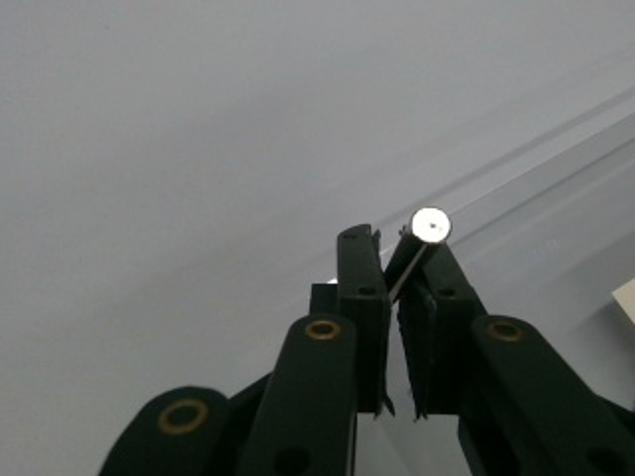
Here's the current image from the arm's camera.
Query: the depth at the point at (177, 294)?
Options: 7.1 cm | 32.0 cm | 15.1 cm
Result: 15.1 cm
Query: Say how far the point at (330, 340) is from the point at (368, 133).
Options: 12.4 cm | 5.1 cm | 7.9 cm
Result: 12.4 cm
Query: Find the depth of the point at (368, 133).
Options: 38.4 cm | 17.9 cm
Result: 17.9 cm
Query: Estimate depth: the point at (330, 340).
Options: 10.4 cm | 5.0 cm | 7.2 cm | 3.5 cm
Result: 7.2 cm
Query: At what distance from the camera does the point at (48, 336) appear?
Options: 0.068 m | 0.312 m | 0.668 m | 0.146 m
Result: 0.146 m
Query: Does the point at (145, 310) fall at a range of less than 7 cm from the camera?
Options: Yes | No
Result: No
